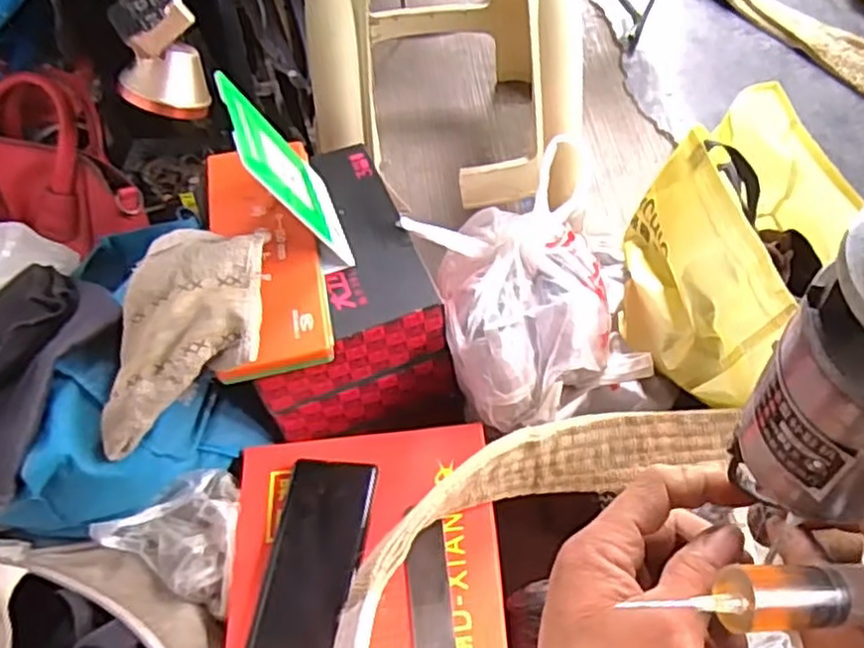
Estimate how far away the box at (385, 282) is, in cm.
69.7
